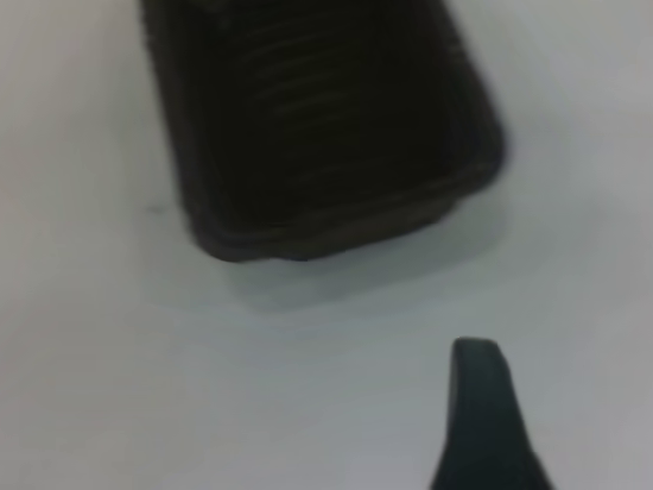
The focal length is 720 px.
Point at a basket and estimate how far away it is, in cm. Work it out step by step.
Pixel: (203, 217)
Edge pixels: (162, 104), (460, 38)
Apparent size = √((460 - 162)² + (104 - 38)²) = 305 px
Physical size ≈ 19.1 cm
Distance from the camera = focal length · physical size / apparent size = 720 · 19.1 / 305 = 45.1 cm
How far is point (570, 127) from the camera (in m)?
0.541
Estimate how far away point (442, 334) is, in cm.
47.2
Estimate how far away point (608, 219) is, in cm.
50.1
